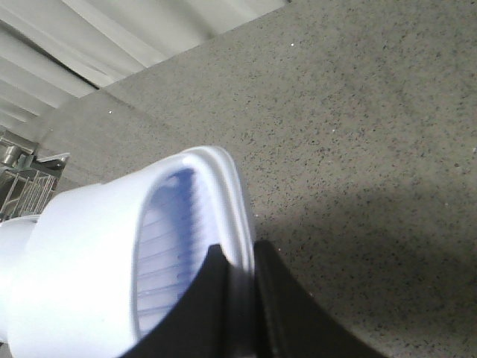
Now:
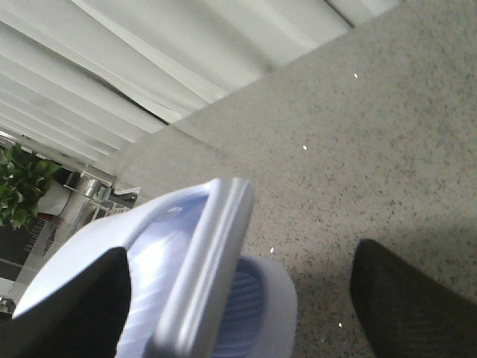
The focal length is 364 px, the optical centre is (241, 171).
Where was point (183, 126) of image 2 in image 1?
[115, 91]
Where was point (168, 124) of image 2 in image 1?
[99, 88]
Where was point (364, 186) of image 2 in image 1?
[300, 138]
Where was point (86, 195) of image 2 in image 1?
[5, 162]
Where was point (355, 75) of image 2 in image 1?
[292, 44]
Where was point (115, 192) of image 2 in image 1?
[38, 159]
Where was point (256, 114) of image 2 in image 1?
[198, 78]
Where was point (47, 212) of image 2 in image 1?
out of view
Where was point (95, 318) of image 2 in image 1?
on the gripper
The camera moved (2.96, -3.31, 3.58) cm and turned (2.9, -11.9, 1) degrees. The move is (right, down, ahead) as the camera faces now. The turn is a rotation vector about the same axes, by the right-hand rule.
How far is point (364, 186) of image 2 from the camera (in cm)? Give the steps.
Match in image 1: (300, 138)
Lens distortion: small
Without the rotation = (300, 138) rotated by (-2.9, 11.9, -1) degrees = (381, 153)
Parallax in y = 153 − 186 = -33 px
Pixels from centre = 153 − 171 = -18 px
Depth = (focal length × move down − pixels from centre × move ahead) / parallax = (364 × (-3.31) − (-18) × 3.58) / (-33) = (-1204.84 − (-64.44)) / (-33) = -1140.4 / (-33) = 34.6 cm
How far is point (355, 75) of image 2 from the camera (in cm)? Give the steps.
Match in image 1: (292, 44)
Lens distortion: small
Without the rotation = (292, 44) rotated by (-2.9, 11.9, -1) degrees = (369, 57)
Parallax in y = 57 − 75 = -18 px
Pixels from centre = 57 − 171 = -114 px
Depth = (focal length × move down − pixels from centre × move ahead) / parallax = (364 × (-3.31) − (-114) × 3.58) / (-18) = (-1204.84 − (-408.12)) / (-18) = -796.72 / (-18) = 44.3 cm
